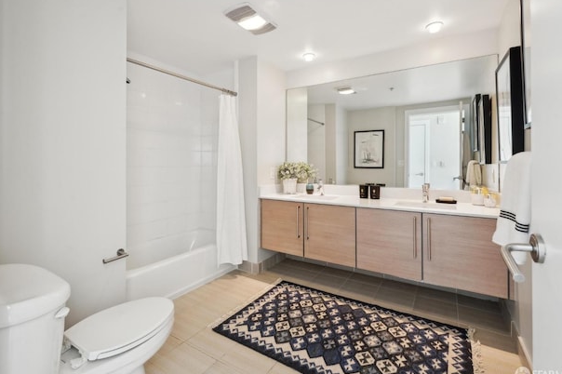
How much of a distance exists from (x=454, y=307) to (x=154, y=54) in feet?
11.9

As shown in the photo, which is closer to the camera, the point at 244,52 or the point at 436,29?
the point at 436,29

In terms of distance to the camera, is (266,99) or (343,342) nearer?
(343,342)

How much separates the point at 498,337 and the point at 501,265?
1.62ft

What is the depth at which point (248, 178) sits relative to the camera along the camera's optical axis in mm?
2910

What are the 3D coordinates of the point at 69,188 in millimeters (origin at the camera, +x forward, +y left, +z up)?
(1487, 1158, -7)

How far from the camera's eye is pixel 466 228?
1.93 metres

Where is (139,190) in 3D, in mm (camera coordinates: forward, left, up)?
(2777, 1448, -33)

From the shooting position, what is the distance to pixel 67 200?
1.48 m

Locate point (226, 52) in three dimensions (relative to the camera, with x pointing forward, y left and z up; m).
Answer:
(2.72, 0.55, 1.35)

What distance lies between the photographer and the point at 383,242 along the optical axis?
7.41ft

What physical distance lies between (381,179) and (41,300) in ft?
9.01

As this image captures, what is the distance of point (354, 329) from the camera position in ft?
6.31

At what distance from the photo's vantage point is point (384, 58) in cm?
266

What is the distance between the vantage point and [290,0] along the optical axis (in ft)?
6.14

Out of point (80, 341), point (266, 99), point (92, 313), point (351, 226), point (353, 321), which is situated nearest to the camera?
point (80, 341)

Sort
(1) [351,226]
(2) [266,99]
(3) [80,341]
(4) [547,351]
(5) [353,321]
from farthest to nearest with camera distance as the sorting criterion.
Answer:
(2) [266,99]
(1) [351,226]
(5) [353,321]
(3) [80,341]
(4) [547,351]

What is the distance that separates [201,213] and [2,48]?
240 centimetres

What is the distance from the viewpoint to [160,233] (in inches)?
118

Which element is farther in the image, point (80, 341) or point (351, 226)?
point (351, 226)

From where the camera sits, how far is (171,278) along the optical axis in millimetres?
2381

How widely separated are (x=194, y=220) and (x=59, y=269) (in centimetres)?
192

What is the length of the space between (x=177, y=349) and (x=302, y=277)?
144 centimetres
